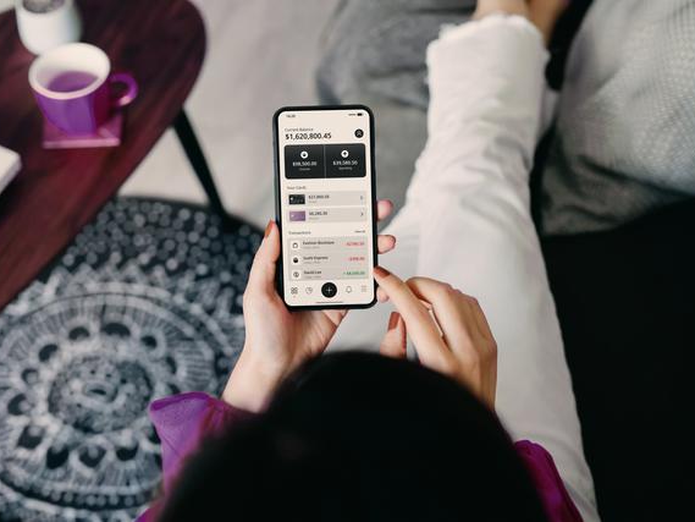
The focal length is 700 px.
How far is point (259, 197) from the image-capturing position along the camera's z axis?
4.96 ft

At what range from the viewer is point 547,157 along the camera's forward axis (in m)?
1.04

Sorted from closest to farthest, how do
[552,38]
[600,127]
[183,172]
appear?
[600,127] → [552,38] → [183,172]

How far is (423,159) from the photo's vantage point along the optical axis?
0.96m

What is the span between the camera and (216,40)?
1.77 metres

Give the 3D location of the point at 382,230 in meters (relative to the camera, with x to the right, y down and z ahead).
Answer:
(0.05, -0.05, 1.05)

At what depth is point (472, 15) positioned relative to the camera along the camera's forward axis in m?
1.16

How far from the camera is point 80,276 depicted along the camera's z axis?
4.49 feet

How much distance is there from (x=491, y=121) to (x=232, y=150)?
794mm

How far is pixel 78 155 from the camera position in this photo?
96 centimetres

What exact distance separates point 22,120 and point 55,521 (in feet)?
2.10

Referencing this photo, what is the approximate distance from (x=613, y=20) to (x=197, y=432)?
30.8 inches

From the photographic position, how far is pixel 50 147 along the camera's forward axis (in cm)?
96

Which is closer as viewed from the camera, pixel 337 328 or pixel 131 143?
pixel 337 328

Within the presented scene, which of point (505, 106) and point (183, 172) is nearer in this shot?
point (505, 106)

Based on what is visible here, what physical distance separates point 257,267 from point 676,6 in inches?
24.0

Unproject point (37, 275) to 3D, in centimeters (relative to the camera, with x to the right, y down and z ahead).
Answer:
(-39, 2, 88)

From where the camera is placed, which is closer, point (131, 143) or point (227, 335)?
point (131, 143)

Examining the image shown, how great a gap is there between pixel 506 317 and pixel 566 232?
265 mm

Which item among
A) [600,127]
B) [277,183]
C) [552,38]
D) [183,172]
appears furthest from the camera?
[183,172]

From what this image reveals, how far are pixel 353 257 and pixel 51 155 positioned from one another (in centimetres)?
49

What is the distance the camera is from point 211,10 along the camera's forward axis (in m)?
1.82

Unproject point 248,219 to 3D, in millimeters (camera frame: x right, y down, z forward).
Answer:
(-208, -87, 1482)
